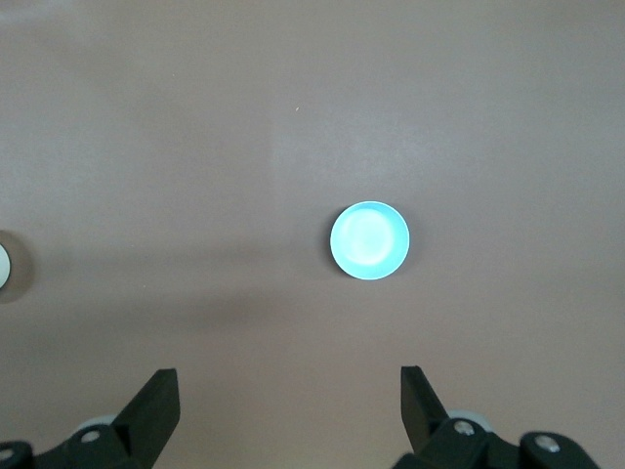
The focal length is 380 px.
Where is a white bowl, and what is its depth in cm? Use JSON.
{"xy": [5, 269], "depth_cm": 59.5}
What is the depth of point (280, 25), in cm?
58.1
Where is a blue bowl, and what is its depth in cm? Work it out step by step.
Location: (370, 241)
Edges: (329, 240), (409, 240)
Span in pixels = 409 - 329 = 80 px
Real span ~ 12.4 cm
Distance from the camera = focal length * real span / span in pixels = 380 * 12.4 / 80 = 58.9 cm
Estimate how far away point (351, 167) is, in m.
0.605
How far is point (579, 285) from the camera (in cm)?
63.0
